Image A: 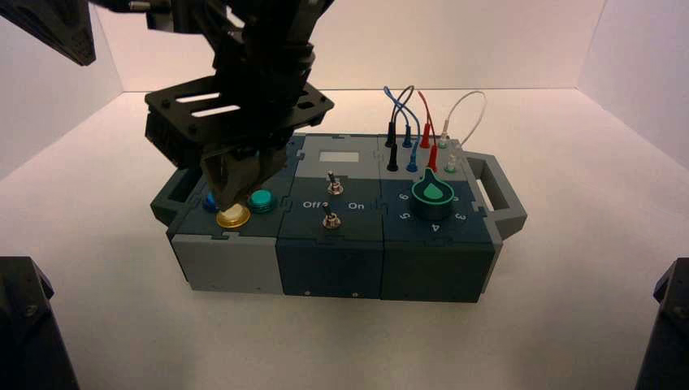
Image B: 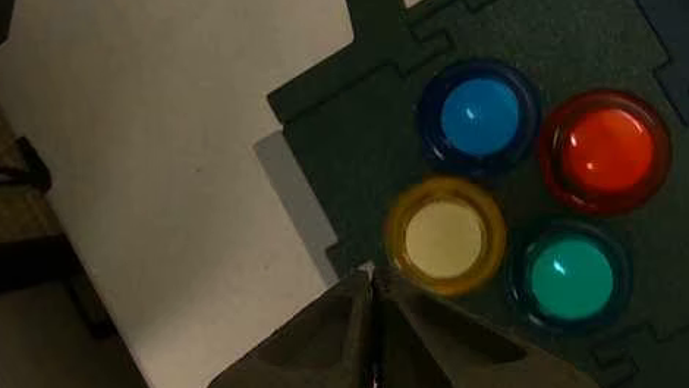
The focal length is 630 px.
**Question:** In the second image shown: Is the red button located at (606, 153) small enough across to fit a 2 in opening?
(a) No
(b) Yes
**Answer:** b

